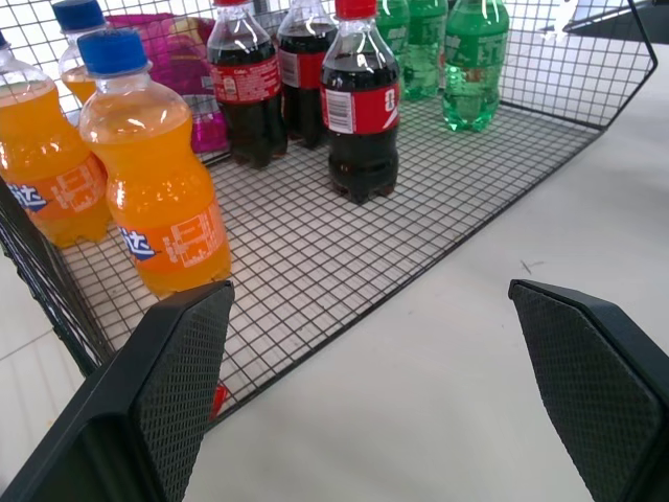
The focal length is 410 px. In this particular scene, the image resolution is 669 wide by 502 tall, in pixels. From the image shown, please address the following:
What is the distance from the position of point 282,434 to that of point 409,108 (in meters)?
0.42

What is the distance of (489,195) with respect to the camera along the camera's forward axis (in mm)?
350

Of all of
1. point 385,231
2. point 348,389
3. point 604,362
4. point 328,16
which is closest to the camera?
point 604,362

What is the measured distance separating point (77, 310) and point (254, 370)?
0.466 feet

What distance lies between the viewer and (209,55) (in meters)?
0.34

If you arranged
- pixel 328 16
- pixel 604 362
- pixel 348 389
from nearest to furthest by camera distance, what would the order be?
pixel 604 362
pixel 348 389
pixel 328 16

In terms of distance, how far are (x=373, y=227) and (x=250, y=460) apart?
7.60 inches

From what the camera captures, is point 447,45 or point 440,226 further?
point 447,45

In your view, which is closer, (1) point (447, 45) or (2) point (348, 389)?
(2) point (348, 389)

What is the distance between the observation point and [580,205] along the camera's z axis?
0.33m

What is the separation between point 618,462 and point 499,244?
25.0cm

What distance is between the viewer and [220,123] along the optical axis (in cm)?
42.5

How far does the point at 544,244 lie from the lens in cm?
29.7

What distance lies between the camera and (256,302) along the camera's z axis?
0.890 ft

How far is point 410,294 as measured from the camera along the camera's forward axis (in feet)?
0.88

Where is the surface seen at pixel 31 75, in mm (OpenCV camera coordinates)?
(-198, -119, 265)

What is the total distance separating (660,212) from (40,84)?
45.9 centimetres

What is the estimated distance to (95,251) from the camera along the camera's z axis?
0.33m

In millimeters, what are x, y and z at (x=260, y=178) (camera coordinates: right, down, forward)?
(-70, -74, 396)

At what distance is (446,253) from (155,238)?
7.63 inches

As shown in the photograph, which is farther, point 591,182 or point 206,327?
point 591,182

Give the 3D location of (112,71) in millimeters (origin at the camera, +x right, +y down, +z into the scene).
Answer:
(-106, -88, 194)

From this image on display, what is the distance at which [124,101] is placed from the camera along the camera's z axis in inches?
7.94
